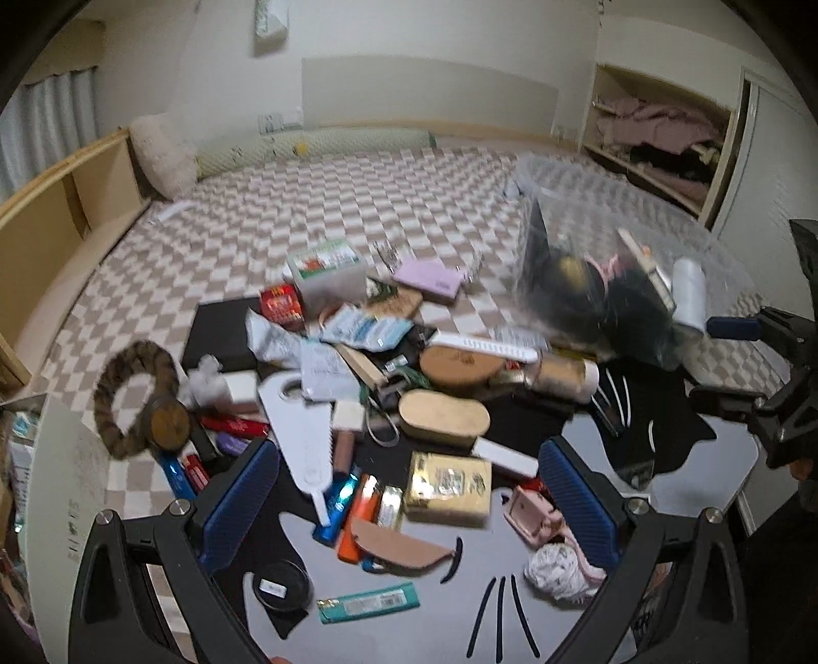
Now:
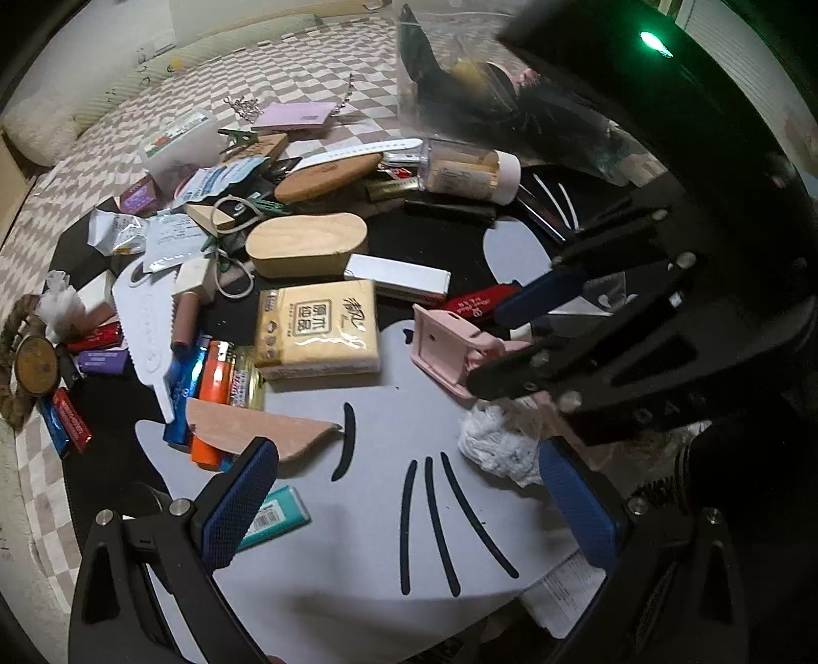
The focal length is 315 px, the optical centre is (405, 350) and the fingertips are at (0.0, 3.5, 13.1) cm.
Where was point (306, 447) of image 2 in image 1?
[433, 562]
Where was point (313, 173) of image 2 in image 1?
[452, 358]
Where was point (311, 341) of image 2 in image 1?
[449, 498]
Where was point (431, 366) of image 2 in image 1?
[516, 522]
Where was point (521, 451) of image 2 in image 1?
[562, 578]
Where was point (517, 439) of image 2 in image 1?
[561, 571]
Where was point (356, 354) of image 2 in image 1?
[475, 511]
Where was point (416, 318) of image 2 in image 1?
[514, 492]
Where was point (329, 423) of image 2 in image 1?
[449, 550]
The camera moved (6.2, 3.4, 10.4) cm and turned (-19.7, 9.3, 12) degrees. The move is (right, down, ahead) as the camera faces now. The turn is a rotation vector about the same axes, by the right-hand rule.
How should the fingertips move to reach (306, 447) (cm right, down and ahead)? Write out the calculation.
Same point in image 1: (433, 562)
Lens distortion: too large to triangulate
Depth by eye ≈ 15.1 cm
Right of the camera ≈ -5.1 cm
Down from the camera ≈ 5.0 cm
Offset = (right, down, depth) - fingertips = (-5.1, 5.0, 15.1) - (0.0, 3.5, 13.1) = (-5.1, 1.5, 2.0) cm
Would the fingertips close on that exact spot? no
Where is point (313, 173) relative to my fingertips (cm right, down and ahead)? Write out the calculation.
Same point in image 1: (452, 358)
Lens distortion: too large to triangulate
Depth by eye ≈ 21.8 cm
Right of the camera ≈ -7.5 cm
Down from the camera ≈ -14.3 cm
Offset = (right, down, depth) - fingertips = (-7.5, -14.3, 21.8) - (0.0, 3.5, 13.1) = (-7.5, -17.8, 8.7) cm
Would the fingertips close on that exact spot? no
